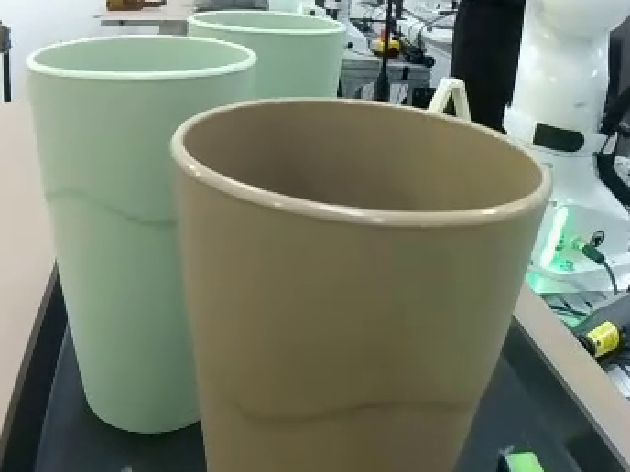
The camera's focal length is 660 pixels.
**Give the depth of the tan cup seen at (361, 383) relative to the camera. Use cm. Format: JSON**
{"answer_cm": 12.9}

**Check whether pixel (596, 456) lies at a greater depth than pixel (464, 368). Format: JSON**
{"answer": true}

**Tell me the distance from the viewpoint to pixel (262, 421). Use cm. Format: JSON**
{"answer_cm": 14.1}

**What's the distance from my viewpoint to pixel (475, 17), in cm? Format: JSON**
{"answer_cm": 149.5}

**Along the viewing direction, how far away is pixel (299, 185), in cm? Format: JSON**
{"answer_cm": 18.8}

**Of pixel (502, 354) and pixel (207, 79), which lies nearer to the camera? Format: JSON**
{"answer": "pixel (207, 79)"}

